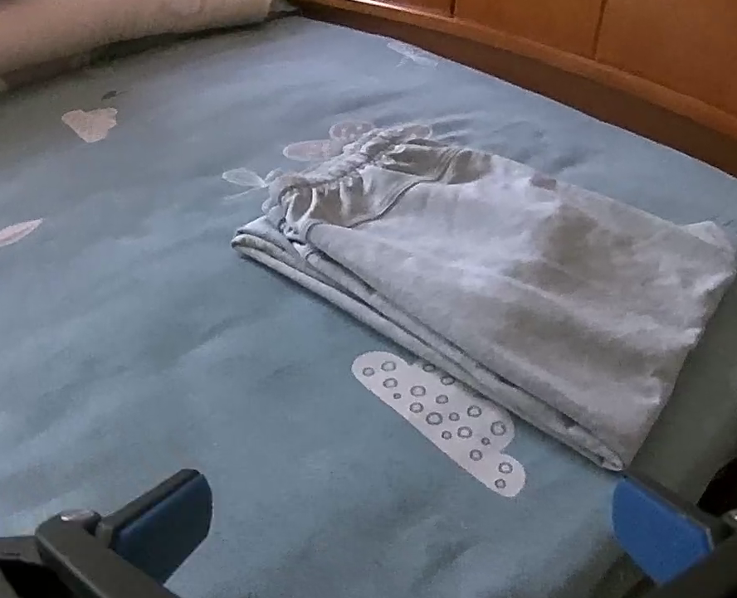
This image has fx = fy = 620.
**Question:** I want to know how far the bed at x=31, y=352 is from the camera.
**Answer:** 387 mm.

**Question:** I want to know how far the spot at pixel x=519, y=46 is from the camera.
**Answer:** 750 mm.

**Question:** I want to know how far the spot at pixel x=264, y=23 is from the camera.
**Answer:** 1034 mm.

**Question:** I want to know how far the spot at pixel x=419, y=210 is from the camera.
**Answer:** 452 mm.

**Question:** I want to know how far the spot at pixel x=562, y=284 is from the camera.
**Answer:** 386 mm.

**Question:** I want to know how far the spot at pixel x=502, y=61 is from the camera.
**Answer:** 782 mm.

